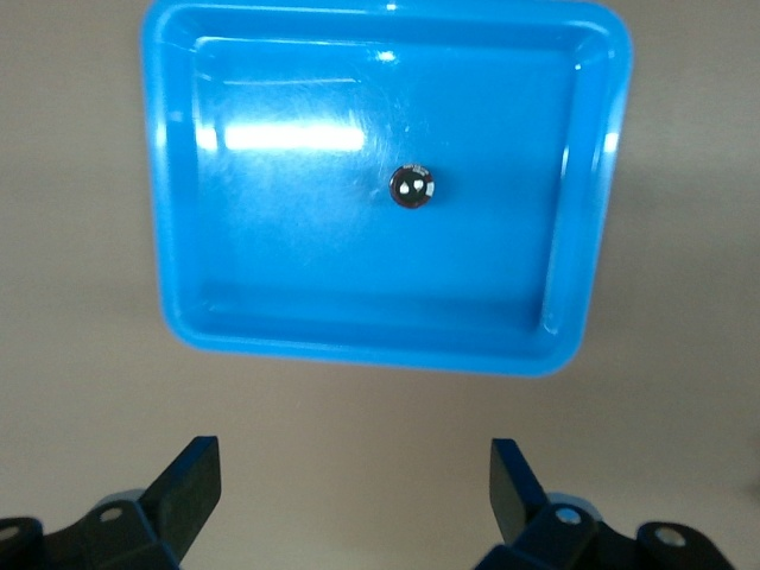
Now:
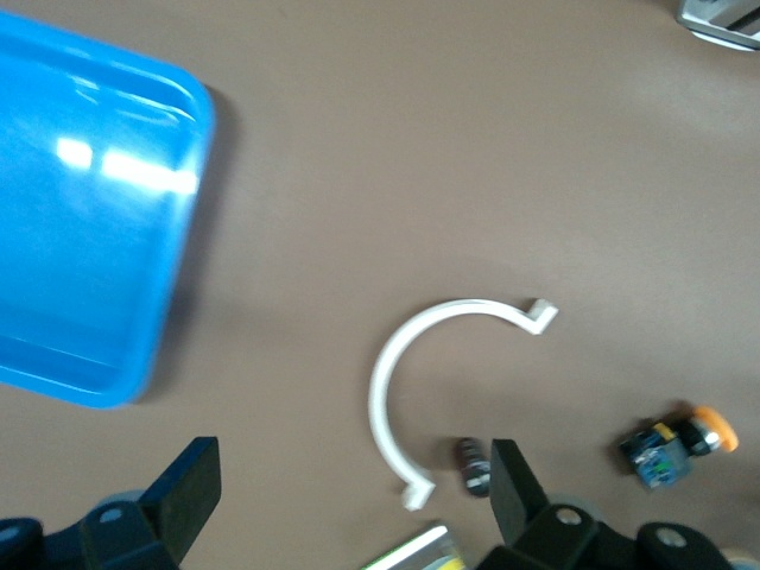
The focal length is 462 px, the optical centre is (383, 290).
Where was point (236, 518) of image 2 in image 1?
[645, 446]
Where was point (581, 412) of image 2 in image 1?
out of view
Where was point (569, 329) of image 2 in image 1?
out of view
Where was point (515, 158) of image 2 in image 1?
out of view
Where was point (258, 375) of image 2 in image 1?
[661, 312]
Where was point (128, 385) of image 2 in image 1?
[560, 347]
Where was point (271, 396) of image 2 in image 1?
[675, 328]
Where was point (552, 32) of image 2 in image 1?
out of view
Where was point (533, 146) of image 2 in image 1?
out of view
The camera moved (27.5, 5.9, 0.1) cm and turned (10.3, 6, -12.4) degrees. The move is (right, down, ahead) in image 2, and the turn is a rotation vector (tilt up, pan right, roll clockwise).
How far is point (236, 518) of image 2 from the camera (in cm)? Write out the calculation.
Match in image 1: (645, 446)
Lens distortion: small
Corrected for the turn = (645, 446) rotated by (-10.3, -6, 12.4) degrees = (556, 586)
Shift in x = 556 - 236 = 320 px
Pixels from centre = 556 - 383 = 173 px
Depth = (focal length * move right - pixels from centre * move ahead) / shift = (462 * 27.5 - 173 * 0.1) / 320 = (12705 - 17.3) / 320 = 12687.7 / 320 = 39.6 cm
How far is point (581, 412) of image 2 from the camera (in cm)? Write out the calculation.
Match in image 1: out of view, so can't triangulate
Depth by eye ≈ 38.7 cm
